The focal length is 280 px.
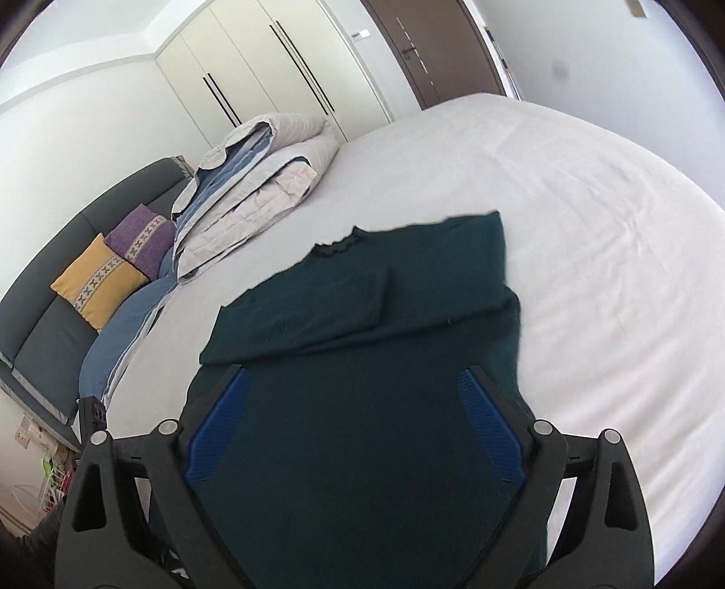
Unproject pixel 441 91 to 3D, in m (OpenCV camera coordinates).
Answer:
(0.799, -1.863, 2.047)

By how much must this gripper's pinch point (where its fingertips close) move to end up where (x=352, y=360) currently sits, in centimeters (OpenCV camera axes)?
(-0.4, 3.0, 13.3)

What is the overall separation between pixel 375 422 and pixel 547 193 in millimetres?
352

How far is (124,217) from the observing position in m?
1.15

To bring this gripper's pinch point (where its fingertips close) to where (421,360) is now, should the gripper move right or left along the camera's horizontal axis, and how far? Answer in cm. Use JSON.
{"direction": "right", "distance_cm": 5.3}

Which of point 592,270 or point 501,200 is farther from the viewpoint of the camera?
point 501,200

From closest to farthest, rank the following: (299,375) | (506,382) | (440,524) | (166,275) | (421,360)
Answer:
(440,524), (506,382), (421,360), (299,375), (166,275)

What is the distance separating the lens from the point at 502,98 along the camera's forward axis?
0.75 metres

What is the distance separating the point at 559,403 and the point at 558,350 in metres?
0.04

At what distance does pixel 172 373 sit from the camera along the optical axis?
448 millimetres

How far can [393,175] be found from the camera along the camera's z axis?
60.7cm

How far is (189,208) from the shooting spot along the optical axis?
0.85 meters

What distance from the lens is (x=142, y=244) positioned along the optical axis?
1.12 metres

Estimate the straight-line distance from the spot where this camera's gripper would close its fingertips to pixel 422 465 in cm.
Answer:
9.7

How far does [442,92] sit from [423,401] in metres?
2.79

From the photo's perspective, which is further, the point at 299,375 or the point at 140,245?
the point at 140,245

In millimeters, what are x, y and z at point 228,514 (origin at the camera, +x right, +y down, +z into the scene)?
(-121, 213, 181)

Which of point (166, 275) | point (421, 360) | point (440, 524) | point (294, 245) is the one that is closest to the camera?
point (440, 524)

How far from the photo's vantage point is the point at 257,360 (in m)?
0.33

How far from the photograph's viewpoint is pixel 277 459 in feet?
0.70

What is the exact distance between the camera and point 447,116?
84.3 cm

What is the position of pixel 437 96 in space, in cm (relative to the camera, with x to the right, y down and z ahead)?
(76.5, -182.2, 209.5)

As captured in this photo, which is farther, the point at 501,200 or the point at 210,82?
the point at 210,82

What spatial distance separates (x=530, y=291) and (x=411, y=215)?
251mm

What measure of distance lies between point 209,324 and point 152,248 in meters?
1.02

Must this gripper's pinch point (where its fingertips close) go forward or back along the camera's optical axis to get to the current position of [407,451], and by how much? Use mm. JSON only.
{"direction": "forward", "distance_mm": 43}

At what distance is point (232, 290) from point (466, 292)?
1.608 ft
